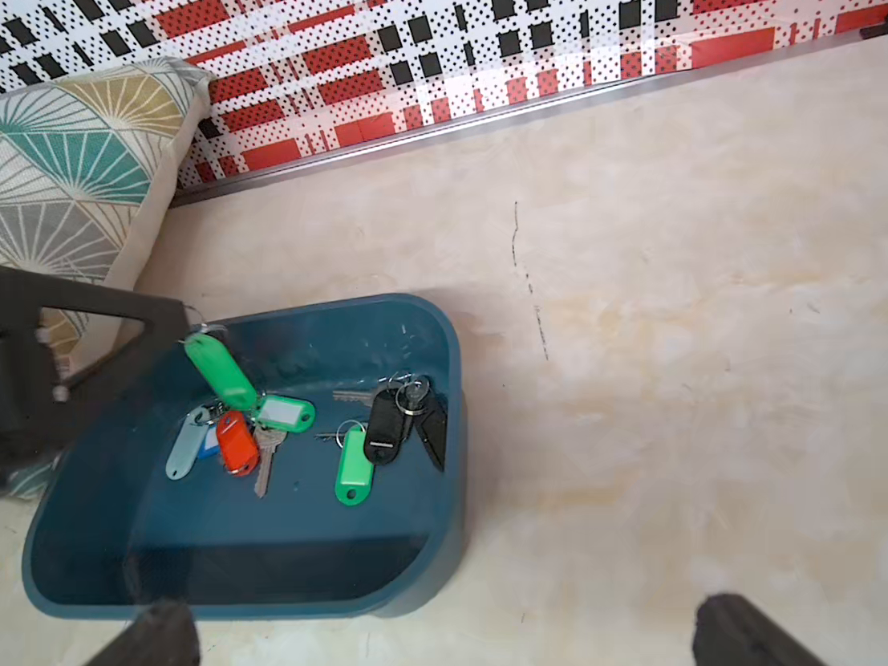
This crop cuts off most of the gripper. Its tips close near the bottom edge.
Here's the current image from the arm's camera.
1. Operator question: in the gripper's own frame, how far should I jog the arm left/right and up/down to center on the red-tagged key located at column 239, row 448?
5.4 inches left, 5.5 inches down
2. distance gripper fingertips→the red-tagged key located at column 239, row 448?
Roughly 11.9 inches
